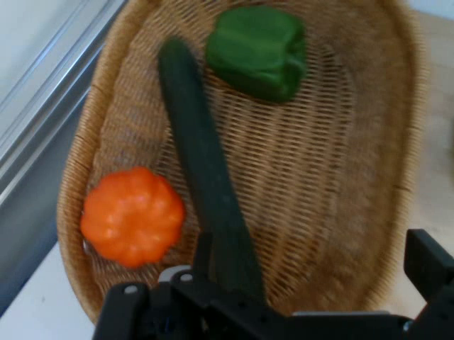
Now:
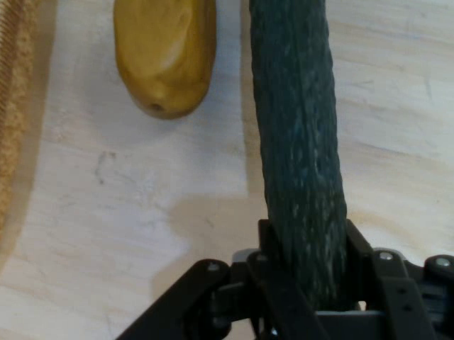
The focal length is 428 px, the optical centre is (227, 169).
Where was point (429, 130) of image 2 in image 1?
out of view
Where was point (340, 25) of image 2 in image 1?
out of view
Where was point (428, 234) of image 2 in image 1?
out of view
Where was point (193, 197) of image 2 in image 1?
out of view
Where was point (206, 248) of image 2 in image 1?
out of view
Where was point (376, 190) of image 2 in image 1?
out of view
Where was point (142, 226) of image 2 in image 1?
out of view
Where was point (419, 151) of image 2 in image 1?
out of view
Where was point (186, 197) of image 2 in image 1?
out of view
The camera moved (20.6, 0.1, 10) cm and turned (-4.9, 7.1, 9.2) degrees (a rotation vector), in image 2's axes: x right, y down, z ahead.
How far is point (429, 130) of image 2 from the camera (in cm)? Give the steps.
Match in image 1: out of view, so can't triangulate
Depth by eye ≈ 26.3 cm
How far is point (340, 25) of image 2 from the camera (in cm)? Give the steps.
Match in image 1: out of view, so can't triangulate
Depth by eye ≈ 27.7 cm
